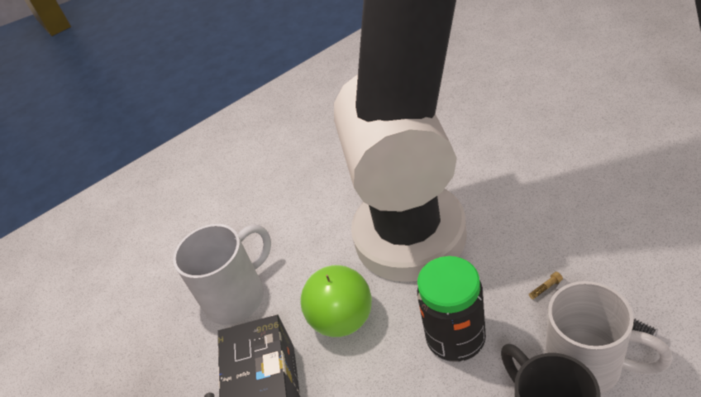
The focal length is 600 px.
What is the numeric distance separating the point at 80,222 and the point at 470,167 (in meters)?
0.58

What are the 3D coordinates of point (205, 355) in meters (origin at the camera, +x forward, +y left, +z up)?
(0.691, 0.167, -0.180)

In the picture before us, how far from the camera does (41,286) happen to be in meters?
0.82

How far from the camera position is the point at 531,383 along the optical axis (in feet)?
1.81

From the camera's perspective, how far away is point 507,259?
702 mm

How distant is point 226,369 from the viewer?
0.59m

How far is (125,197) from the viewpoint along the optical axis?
919 mm

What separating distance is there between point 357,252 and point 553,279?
0.747 ft

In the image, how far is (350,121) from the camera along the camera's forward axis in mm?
614

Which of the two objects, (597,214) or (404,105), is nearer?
(404,105)

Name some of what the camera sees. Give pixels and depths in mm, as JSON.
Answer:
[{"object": "bolt", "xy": [546, 284], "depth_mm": 657}, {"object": "mug", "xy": [548, 375], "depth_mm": 546}, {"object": "jar", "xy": [452, 308], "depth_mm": 554}]

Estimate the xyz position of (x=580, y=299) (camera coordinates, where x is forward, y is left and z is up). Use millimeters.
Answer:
(578, -221, -97)

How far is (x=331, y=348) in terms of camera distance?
0.67 metres

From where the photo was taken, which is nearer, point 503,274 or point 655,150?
point 503,274

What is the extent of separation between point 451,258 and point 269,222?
12.40 inches

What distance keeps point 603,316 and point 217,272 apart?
39.6cm

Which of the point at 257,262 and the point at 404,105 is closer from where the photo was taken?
the point at 404,105

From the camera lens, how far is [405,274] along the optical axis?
692 millimetres
